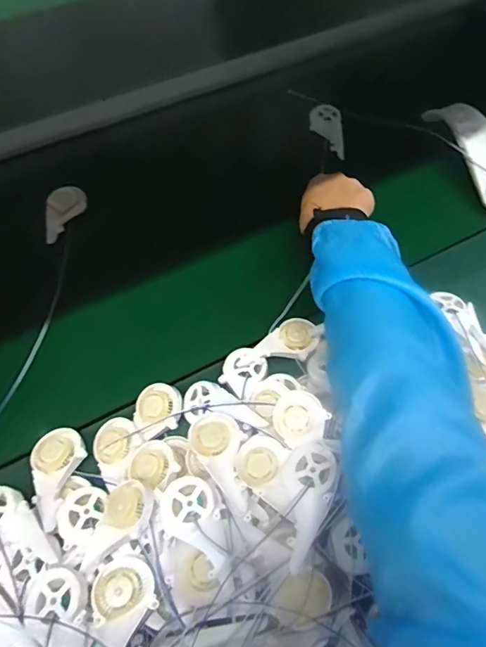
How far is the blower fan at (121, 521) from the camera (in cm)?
36.2
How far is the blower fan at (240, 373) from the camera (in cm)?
44.9
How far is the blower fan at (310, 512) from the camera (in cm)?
35.6
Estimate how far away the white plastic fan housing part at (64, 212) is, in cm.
54.6
